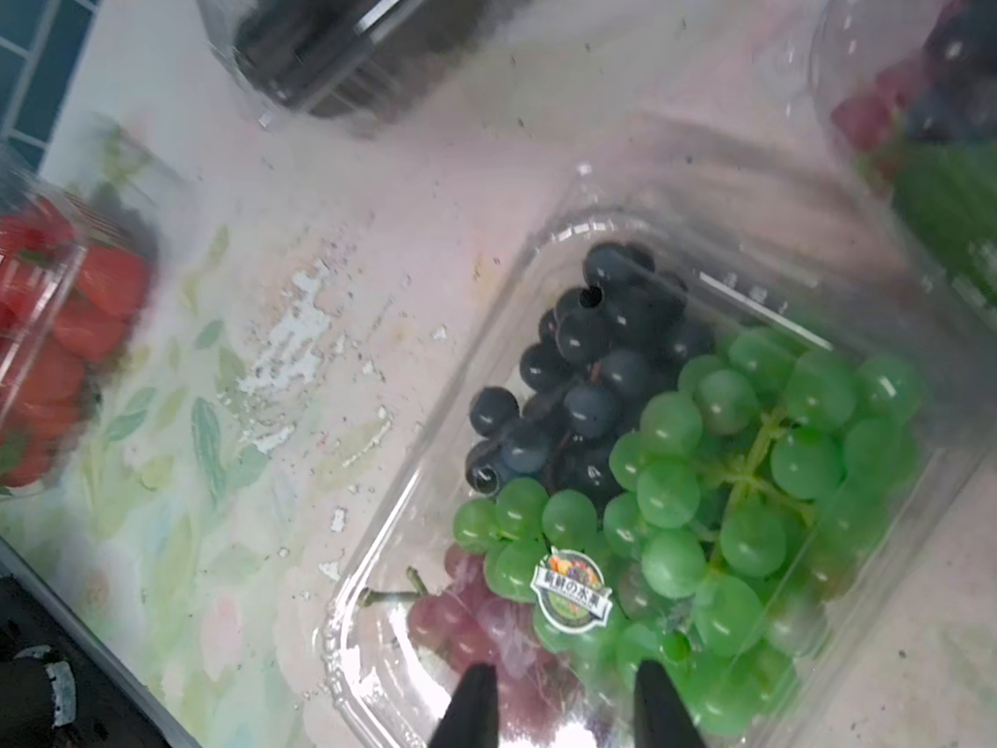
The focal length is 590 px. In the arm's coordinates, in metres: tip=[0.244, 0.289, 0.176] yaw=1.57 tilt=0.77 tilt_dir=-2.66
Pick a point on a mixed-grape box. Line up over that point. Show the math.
Mixed-grape box: pixel (683, 460)
Spot straight below the gripper: (668, 597)
Offset right in the picture ≈ 0.004 m
Offset up in the picture ≈ 0.036 m
Picture right, in the arm's axes = (cos(yaw), sin(yaw)) = (cos(1.57), sin(1.57)) = (0.001, 1.000)
Picture up, in the arm's axes = (-sin(yaw), cos(yaw)) = (-1.000, 0.001)
Move = offset right × picture right + offset up × picture up = 0.004 × (0.001, 1.000) + 0.036 × (-1.000, 0.001) = (-0.036, 0.004) m
New position = tip + move = (0.244, 0.289) + (-0.036, 0.004) = (0.208, 0.293) m
Distance to move = √((-0.036)² + 0.004²) = 0.036 m
Lined up already (within 0.02 m)? 0.036 ≥ 0.02, so no
